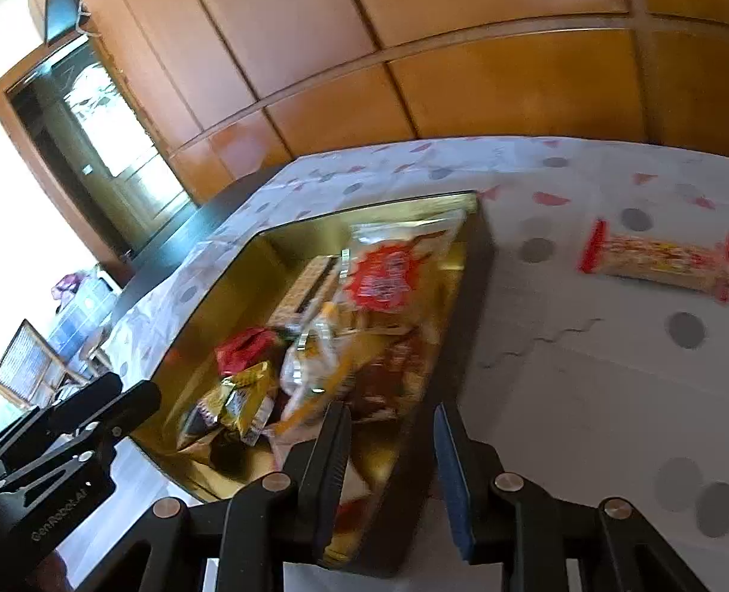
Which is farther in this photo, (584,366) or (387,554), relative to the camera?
(584,366)

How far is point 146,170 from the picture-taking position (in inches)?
139.09

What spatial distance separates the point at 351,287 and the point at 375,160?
0.366 meters

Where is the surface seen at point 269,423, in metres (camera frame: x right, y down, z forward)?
(-0.072, 0.094, 0.256)

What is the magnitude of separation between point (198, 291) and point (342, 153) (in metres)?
0.370

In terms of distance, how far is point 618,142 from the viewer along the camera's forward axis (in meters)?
0.338

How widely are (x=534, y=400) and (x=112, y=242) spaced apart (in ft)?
14.479

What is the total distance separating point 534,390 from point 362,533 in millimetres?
131

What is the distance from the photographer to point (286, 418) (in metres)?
0.216

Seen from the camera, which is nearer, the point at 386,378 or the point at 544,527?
the point at 544,527

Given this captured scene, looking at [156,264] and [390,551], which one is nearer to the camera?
[390,551]

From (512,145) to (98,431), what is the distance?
0.501 metres

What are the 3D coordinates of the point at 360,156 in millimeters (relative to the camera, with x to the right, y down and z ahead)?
(-9, -243, 608)

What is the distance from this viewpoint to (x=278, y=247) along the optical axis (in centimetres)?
43.1

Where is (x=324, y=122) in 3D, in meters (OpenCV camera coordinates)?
(-0.087, -0.359, 0.700)

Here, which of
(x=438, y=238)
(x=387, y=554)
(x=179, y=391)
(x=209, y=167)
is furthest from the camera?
(x=209, y=167)

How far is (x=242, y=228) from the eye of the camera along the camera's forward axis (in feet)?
2.012

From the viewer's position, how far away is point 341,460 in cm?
9.6

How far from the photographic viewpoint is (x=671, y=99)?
0.893ft

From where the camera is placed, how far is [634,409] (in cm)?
15.8

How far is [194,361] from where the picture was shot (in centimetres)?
35.5

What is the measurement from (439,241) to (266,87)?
0.667 m

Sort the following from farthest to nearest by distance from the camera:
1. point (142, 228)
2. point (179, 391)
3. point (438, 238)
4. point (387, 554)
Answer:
point (142, 228) > point (179, 391) > point (438, 238) > point (387, 554)
